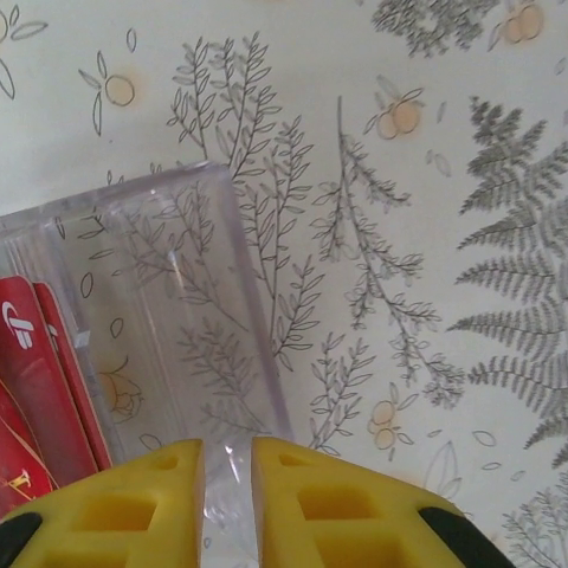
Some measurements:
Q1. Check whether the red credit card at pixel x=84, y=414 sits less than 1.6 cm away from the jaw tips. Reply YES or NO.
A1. NO

